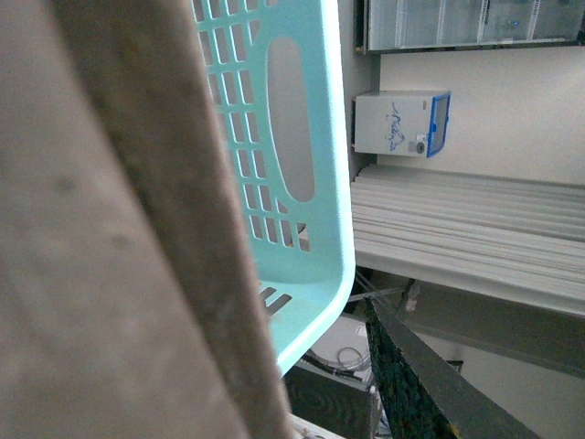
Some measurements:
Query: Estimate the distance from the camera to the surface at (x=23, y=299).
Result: 75 mm.
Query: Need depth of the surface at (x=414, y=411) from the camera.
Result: 73 mm.
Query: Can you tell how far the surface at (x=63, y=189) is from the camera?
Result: 80 mm.
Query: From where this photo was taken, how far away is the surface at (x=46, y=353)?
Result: 78 mm.
